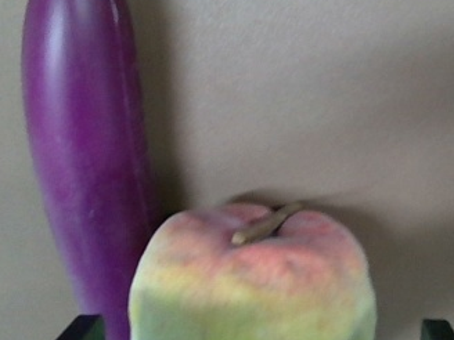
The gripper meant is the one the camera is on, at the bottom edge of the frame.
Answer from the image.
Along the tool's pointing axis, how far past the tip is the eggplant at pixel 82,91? 0.7 inches.
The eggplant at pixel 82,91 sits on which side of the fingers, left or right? Left.
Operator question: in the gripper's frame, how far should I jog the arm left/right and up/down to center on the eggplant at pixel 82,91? 2.4 inches left and 2.9 inches up.
